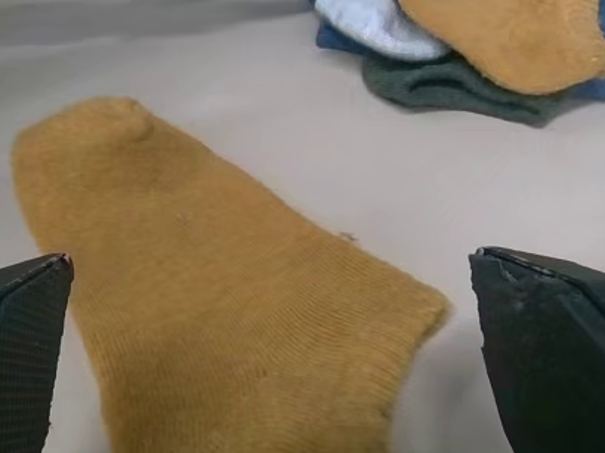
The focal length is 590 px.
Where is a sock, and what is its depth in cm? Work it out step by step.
Position in the image: (252, 341)
Endpoints: (96, 377), (399, 270)
Size in pixels = √((399 − 96)² + (377 − 270)²) = 321 px
True size ≈ 8.6 cm
Depth = focal length × true size / size in pixels = 590 × 8.6 / 321 = 15.8 cm
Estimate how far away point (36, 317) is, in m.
0.084
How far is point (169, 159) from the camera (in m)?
0.202
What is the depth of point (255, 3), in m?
0.343
